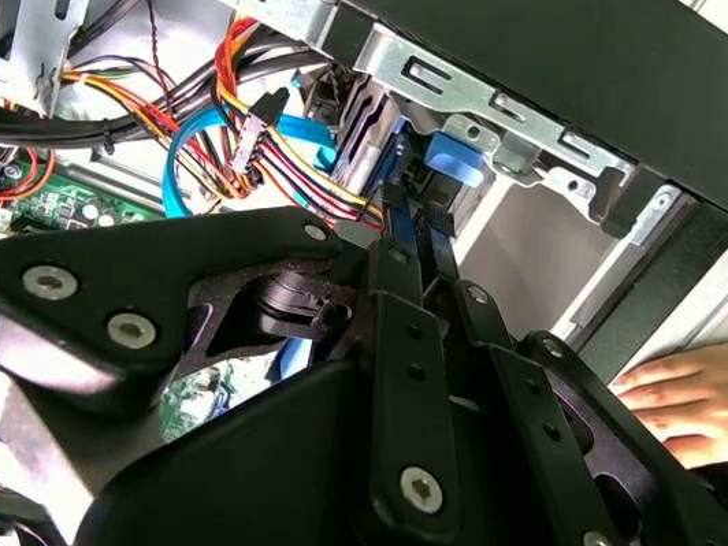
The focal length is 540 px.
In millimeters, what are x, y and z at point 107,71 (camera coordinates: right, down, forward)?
(-126, -99, 265)

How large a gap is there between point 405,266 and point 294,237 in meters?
0.03

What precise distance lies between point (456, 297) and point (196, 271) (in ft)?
0.21

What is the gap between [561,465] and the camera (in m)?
0.08

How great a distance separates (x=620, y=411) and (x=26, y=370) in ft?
0.34

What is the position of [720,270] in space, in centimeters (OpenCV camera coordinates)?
(25.4, -0.2, 37.7)

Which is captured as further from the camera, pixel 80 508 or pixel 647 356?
pixel 647 356

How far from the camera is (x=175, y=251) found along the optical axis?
86 millimetres

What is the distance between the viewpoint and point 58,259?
0.07 m

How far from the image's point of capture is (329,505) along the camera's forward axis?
6.6cm

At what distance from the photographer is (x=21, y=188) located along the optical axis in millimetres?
281

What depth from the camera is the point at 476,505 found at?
0.248 ft

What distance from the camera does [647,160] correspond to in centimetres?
14.4

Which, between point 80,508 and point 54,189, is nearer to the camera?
point 80,508

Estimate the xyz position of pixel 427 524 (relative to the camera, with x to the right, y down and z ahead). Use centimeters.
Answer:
(0.7, 2.8, 6.0)

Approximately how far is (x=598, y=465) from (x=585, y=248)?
10.8 cm

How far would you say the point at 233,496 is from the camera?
6.2 cm

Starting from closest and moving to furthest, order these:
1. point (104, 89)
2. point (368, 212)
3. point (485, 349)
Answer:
point (485, 349), point (368, 212), point (104, 89)

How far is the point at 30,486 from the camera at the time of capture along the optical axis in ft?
0.23

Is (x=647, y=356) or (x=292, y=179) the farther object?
(x=647, y=356)

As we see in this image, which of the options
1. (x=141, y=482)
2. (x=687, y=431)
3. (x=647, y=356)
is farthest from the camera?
(x=647, y=356)

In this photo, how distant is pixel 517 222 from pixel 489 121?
0.13 meters

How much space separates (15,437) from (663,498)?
97 mm
